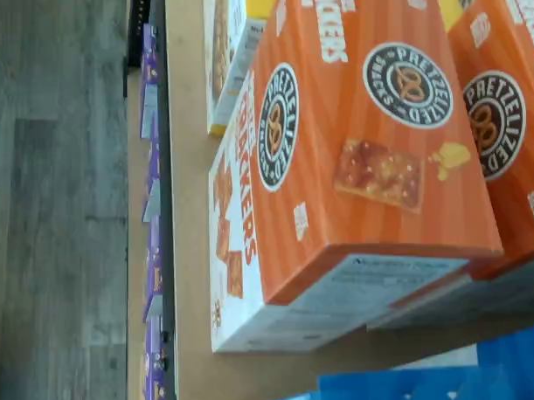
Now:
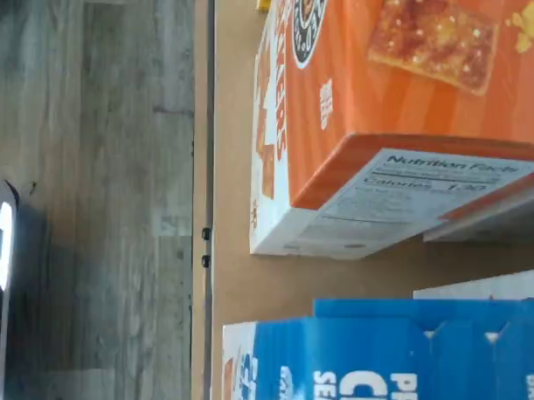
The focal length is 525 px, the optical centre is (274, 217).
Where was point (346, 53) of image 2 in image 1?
[317, 184]
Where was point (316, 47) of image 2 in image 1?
[287, 177]
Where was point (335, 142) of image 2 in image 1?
[312, 250]
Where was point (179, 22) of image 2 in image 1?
[111, 135]
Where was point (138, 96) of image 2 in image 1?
[70, 205]
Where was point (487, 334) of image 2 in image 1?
[449, 393]
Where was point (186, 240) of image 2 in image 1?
[120, 348]
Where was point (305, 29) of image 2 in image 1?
[273, 161]
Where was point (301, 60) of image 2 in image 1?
[270, 185]
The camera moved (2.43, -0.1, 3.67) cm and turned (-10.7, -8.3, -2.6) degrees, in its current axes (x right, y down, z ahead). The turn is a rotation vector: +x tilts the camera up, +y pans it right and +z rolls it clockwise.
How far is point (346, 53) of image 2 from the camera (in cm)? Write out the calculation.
In image 1: (317, 184)
Lens distortion: small
Without the rotation = (317, 184) rotated by (10.7, 8.3, 2.6) degrees = (402, 85)
Shift in x = 402 - 346 = 56 px
Pixels from centre = 402 - 274 = 128 px
Depth = (focal length · move right - pixels from centre · move ahead) / shift = (525 · 2.43 - 128 · 3.67) / 56 = (1275.75 - 469.76) / 56 = 805.99 / 56 = 14.4 cm
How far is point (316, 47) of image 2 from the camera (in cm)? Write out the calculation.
In image 1: (287, 177)
Lens distortion: small
Without the rotation = (287, 177) rotated by (10.7, 8.3, 2.6) degrees = (370, 77)
Shift in x = 370 - 316 = 54 px
Pixels from centre = 370 - 274 = 96 px
Depth = (focal length · move right - pixels from centre · move ahead) / shift = (525 · 2.43 - 96 · 3.67) / 54 = (1275.75 - 352.32) / 54 = 923.43 / 54 = 17.1 cm
